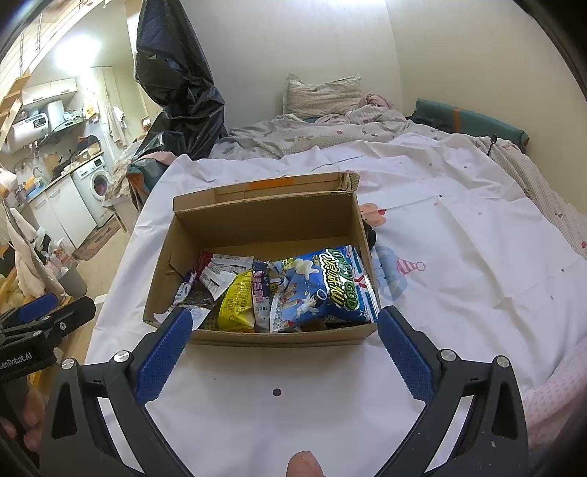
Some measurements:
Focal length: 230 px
1. Quick one: how much further out is the spot at pixel (357, 70) than the open brown cardboard box near (264, 224)? Use meters. No need to be exact.
0.91
2. Tell me which of the white-sheeted bed near (440, 228) and the spot at pixel (127, 135) is more distant from the lens.
spot at pixel (127, 135)
3. Tell me how far into the scene the spot at pixel (112, 314) sits, measured from the camera. Use meters. No need to be exact.
0.36
